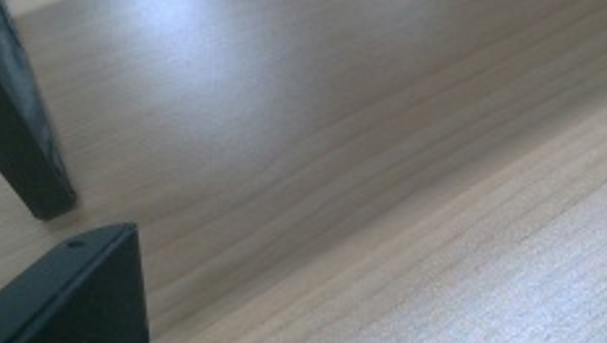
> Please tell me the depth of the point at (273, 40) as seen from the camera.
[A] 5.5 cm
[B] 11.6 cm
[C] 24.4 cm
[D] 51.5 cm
[C]
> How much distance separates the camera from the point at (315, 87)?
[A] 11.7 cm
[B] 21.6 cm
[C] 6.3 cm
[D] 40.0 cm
[B]
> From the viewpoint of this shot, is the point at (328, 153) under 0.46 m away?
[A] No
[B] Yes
[B]
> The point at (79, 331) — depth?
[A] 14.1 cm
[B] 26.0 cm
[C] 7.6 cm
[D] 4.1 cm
[C]
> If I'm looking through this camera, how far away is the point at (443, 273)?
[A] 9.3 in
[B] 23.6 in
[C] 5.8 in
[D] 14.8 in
[C]
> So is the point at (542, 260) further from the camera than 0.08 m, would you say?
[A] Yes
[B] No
[A]
